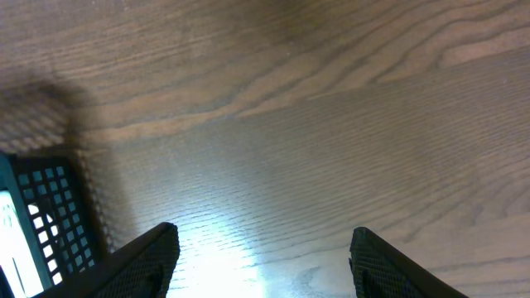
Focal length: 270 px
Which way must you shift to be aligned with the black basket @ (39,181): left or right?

Left

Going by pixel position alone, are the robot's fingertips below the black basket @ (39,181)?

Yes

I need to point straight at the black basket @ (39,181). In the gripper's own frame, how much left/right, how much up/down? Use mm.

190 mm to the left and 49 mm down

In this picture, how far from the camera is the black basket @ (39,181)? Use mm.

226 mm

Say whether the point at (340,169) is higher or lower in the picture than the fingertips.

Higher

